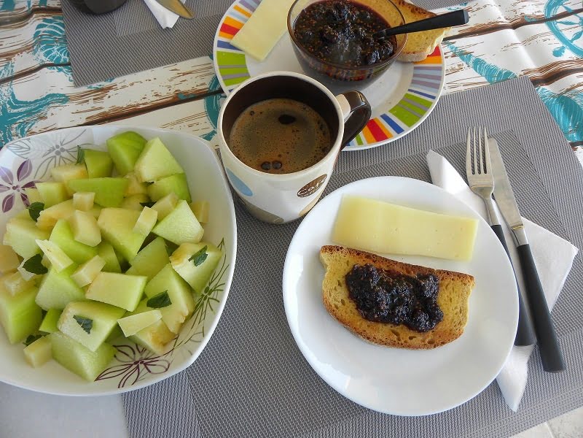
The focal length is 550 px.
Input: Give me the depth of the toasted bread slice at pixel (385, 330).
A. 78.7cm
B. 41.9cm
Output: B.
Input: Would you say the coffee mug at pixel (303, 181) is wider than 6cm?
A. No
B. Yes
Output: B.
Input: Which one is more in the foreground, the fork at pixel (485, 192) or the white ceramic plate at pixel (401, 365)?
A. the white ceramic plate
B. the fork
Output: A.
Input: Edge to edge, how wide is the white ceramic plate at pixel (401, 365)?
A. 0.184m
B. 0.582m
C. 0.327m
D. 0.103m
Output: A.
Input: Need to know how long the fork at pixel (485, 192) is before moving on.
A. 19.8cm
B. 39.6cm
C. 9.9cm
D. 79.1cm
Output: A.
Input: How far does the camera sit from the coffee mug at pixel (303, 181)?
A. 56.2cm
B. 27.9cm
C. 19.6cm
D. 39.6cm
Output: D.
